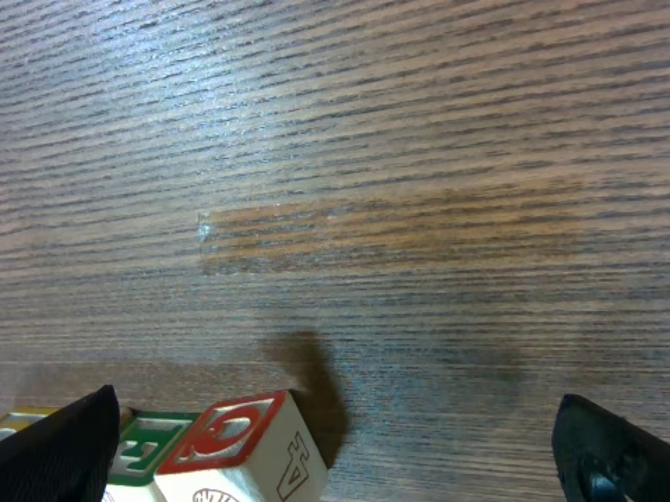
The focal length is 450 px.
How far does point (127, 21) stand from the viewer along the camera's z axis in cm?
10.6

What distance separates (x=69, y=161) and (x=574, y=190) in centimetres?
12.7

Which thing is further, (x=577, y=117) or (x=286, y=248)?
(x=286, y=248)

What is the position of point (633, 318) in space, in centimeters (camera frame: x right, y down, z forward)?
(6.3, 1.4, 9.5)

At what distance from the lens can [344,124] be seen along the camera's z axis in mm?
100

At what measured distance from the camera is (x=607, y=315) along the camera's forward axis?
96 mm

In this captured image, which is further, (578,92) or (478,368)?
(478,368)

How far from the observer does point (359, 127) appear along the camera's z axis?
99 mm

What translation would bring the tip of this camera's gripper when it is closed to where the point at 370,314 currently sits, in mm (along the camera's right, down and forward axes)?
(9, -19, 18)

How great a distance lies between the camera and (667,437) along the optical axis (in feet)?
0.332

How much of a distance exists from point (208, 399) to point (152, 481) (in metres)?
0.028

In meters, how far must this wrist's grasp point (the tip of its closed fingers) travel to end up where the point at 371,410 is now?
0.031

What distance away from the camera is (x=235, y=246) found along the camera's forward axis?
0.387 feet

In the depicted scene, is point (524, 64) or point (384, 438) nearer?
point (524, 64)

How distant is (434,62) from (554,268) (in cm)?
5.0

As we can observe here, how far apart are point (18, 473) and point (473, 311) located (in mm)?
90

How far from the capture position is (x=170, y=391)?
0.467 ft

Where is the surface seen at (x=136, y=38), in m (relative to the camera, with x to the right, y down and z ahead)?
(-0.047, -0.051, 0.107)

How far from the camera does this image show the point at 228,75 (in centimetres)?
10.3

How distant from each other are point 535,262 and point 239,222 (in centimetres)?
7.1

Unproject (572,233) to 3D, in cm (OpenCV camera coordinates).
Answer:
(4.9, -0.4, 9.3)

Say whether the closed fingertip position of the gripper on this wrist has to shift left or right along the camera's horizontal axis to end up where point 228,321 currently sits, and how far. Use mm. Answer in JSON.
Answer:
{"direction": "left", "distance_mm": 30}

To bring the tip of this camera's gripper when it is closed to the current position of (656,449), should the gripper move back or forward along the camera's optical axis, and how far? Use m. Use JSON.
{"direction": "back", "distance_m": 0.027}

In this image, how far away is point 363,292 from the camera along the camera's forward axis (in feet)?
0.366

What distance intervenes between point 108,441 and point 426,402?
74 mm
